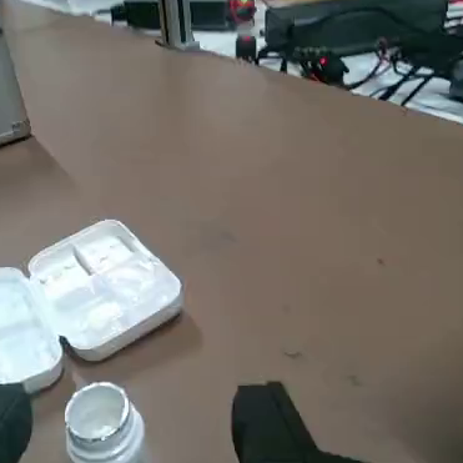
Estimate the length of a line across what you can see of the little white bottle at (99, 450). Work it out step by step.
Real size ≈ 3.0 cm
Edge pixels: (70, 457), (144, 440)
Size in pixels = √((144 - 70)² + (457 - 440)²) = 76 px
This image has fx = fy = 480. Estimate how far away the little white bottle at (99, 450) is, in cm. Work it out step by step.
Distance = focal length × real size / size in pixels = 480 × 3.0 / 76 = 18.9 cm
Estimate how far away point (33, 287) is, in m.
0.320
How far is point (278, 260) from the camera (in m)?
0.336
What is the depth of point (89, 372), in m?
0.275
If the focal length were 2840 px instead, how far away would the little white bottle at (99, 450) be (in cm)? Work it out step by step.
Distance = focal length × real size / size in pixels = 2840 × 3.0 / 76 = 112.1 cm
